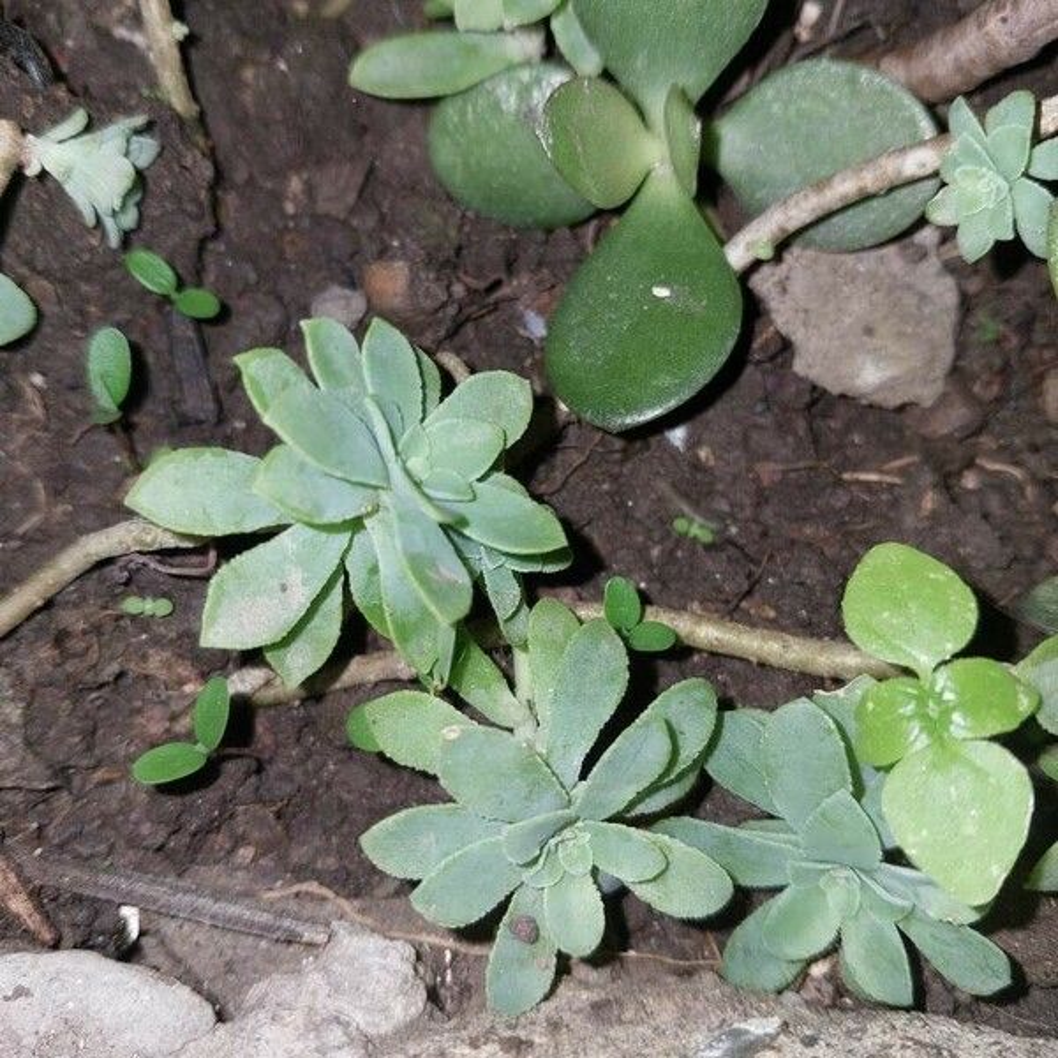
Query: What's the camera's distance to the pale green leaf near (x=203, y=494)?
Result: The depth is 24.7 cm.
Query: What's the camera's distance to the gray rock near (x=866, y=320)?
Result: The depth is 31.9 cm.
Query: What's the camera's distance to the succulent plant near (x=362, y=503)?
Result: The depth is 24.1 cm.
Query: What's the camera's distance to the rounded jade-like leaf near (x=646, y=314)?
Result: The depth is 28.2 cm.
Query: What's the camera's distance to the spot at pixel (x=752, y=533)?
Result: The depth is 31.2 cm.
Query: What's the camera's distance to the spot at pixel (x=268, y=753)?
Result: The depth is 29.1 cm.
